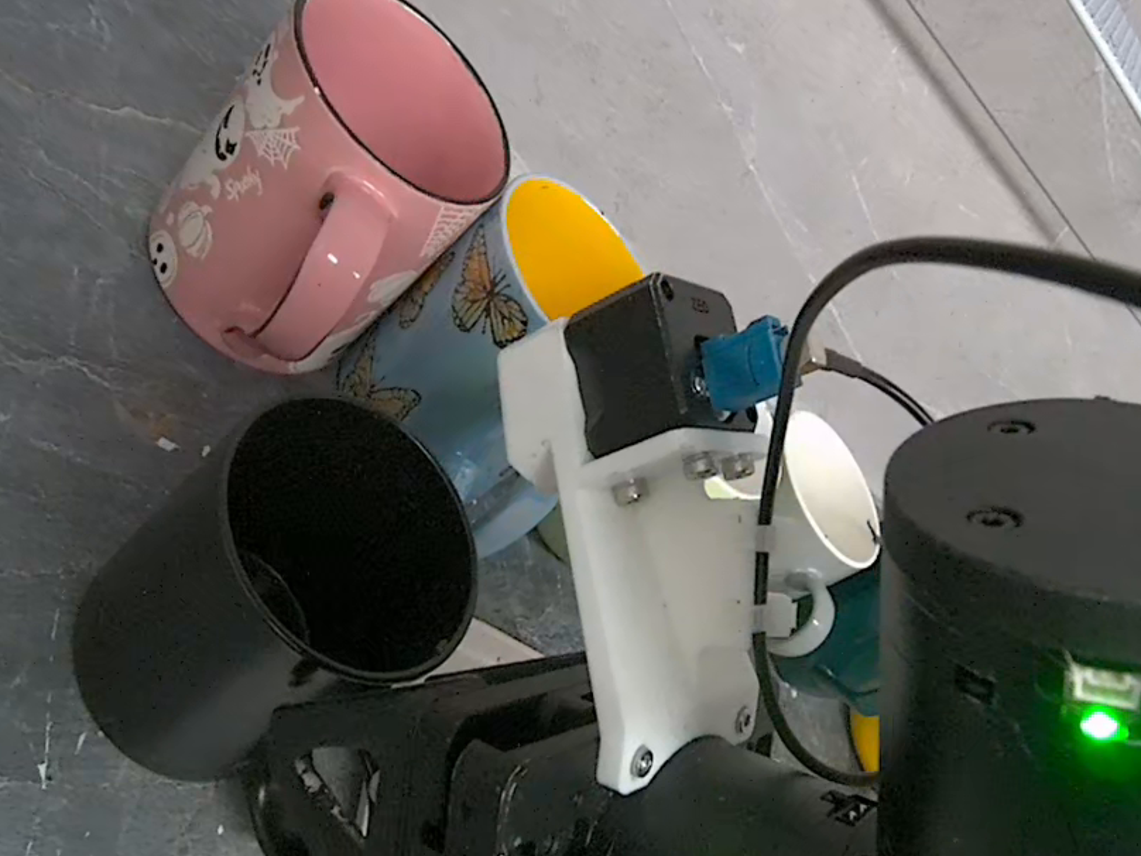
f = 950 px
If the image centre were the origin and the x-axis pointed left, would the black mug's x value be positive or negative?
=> positive
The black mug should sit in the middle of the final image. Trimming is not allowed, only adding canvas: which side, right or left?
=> left
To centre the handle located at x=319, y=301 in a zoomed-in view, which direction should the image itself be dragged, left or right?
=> right
